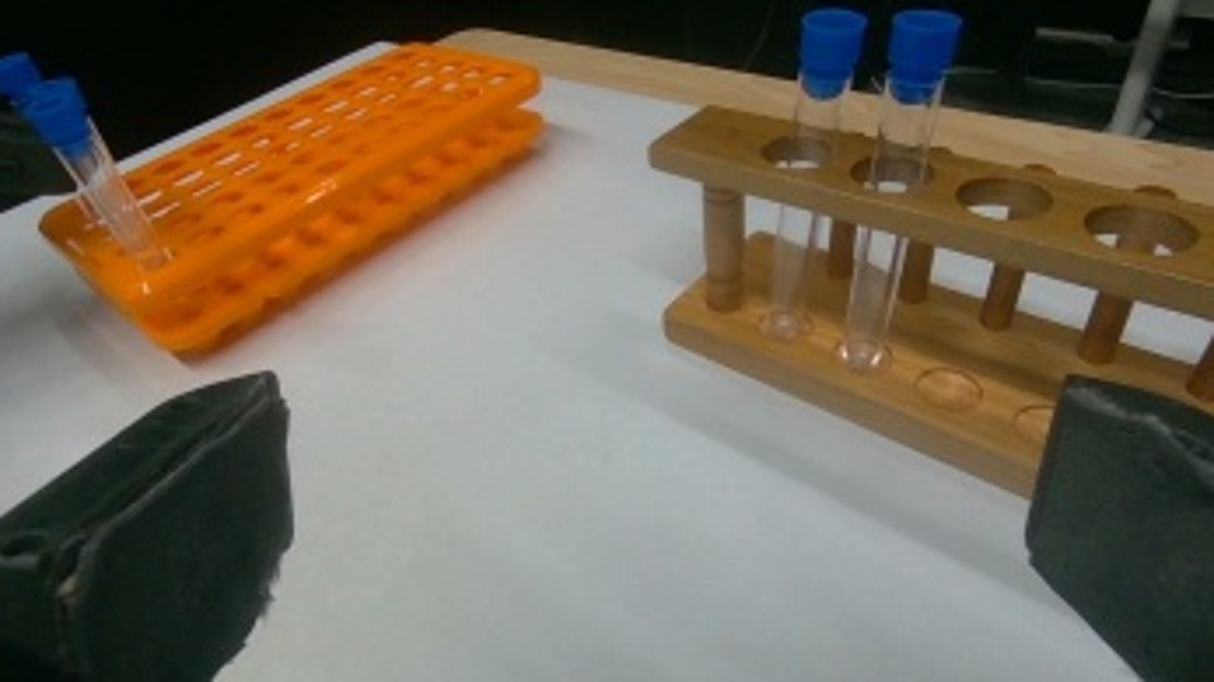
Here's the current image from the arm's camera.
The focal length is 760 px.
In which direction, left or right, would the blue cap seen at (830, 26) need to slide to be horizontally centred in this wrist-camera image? Left
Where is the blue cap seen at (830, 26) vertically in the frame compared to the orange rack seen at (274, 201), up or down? Up
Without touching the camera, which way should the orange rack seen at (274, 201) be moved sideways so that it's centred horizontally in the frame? Right
